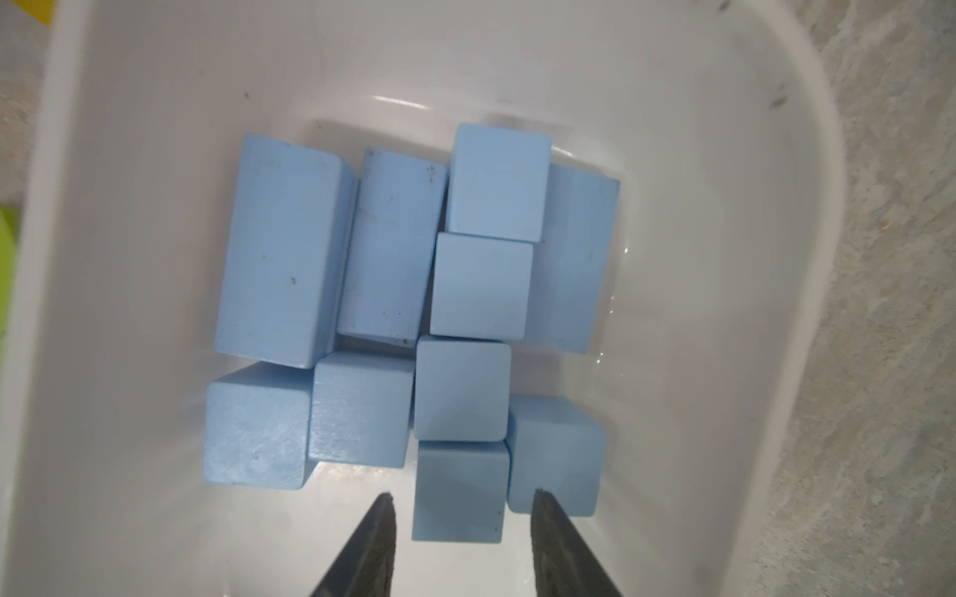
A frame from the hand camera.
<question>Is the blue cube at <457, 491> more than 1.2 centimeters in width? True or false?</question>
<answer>true</answer>
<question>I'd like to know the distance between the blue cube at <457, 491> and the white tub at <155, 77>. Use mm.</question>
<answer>127 millimeters</answer>
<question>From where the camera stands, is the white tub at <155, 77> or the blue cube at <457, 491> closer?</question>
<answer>the white tub</answer>
